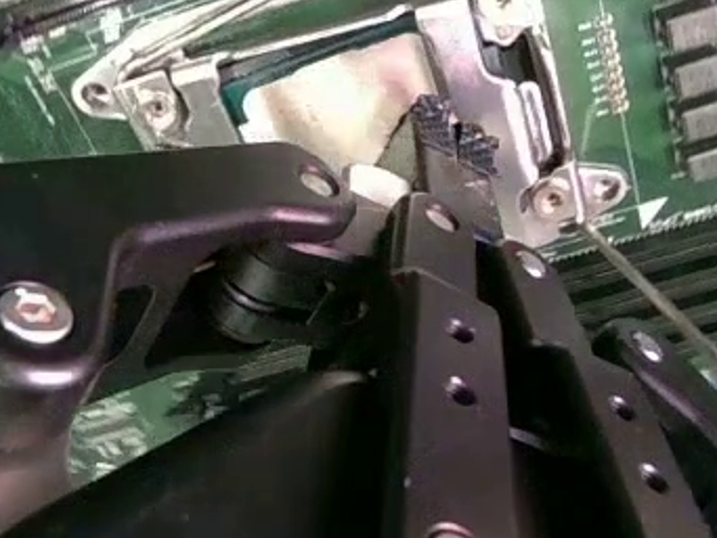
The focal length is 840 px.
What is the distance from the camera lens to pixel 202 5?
0.154 metres

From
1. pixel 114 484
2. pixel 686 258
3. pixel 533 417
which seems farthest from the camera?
pixel 686 258

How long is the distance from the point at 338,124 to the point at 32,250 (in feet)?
0.302

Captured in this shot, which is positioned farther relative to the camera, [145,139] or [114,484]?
[145,139]

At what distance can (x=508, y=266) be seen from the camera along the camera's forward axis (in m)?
0.119

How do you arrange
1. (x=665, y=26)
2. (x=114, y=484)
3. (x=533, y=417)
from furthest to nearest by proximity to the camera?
(x=665, y=26)
(x=533, y=417)
(x=114, y=484)

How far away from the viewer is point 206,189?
0.100 meters

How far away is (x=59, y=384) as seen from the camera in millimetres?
69

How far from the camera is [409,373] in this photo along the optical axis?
0.268 ft

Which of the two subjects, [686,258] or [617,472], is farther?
[686,258]

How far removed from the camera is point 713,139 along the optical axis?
17.1cm

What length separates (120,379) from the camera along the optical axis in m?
0.096

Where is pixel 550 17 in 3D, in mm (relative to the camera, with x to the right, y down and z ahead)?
(37, -49, 158)

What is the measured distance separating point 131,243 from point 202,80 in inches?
3.12

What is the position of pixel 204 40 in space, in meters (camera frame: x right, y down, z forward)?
(-0.029, -0.044, 0.158)

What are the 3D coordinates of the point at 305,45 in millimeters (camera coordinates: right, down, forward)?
(-10, -43, 156)

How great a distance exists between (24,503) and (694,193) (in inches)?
6.15

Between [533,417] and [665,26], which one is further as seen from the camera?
[665,26]

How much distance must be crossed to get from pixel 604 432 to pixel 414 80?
0.292 feet

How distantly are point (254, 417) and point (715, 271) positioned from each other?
14.6 centimetres

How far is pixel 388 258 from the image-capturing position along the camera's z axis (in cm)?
10.9

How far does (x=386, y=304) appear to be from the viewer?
9.8 cm
